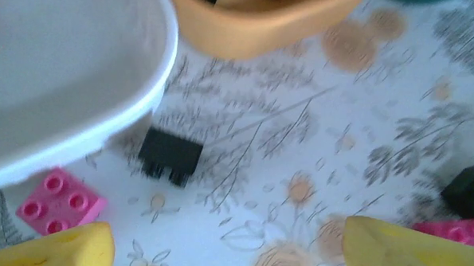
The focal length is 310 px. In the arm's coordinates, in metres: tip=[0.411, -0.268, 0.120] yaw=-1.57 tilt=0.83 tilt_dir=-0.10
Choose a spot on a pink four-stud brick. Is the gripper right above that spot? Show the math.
Pink four-stud brick: at (60, 201)
Going straight down, the gripper lands at: (208, 238)
Error right in the image ≈ -0.082 m
Error up in the image ≈ 0.019 m
Image right, in the arm's axes = (cos(yaw), sin(yaw)) = (cos(-1.57), sin(-1.57)) = (0.001, -1.000)
Image up, in the arm's axes = (-sin(yaw), cos(yaw)) = (1.000, 0.001)
Move = error right * image right + error up * image up = -0.082 * (0.001, -1.000) + 0.019 * (1.000, 0.001) = (0.019, 0.082) m
Target = tip + move = (0.411, -0.268) + (0.019, 0.082) = (0.430, -0.186) m
Length of the move = sqrt(0.019^2 + 0.082^2) = 0.084 m
Lined up (within 0.02 m)? 0.084 >= 0.02, so no
